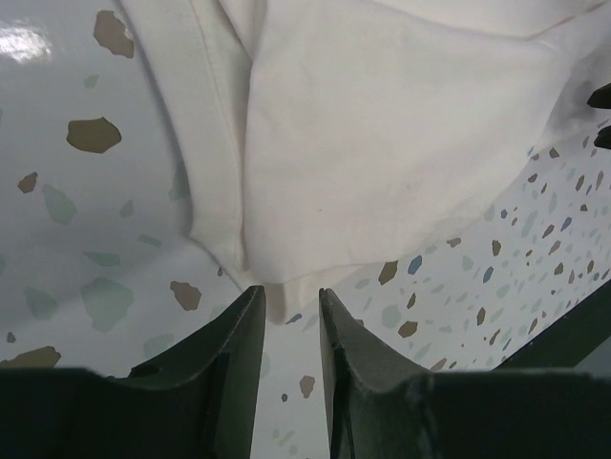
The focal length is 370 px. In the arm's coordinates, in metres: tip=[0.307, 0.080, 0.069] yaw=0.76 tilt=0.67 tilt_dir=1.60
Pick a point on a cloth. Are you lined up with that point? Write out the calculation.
Cloth: at (383, 119)
Where the gripper would land if lowered straight down: (243, 245)
Error right in the image ≈ 0.090 m
Error up in the image ≈ 0.062 m
Image right, in the arm's axes = (cos(yaw), sin(yaw)) = (cos(0.76), sin(0.76)) = (0.725, 0.689)
Image up, in the arm's axes = (-sin(yaw), cos(yaw)) = (-0.689, 0.725)
Move = error right × image right + error up × image up = 0.090 × (0.725, 0.689) + 0.062 × (-0.689, 0.725) = (0.023, 0.107) m
Target = tip + move = (0.307, 0.080) + (0.023, 0.107) = (0.330, 0.187) m
Distance to move = √(0.023² + 0.107²) = 0.109 m
Lined up (within 0.02 m)? 0.109 ≥ 0.02, so no
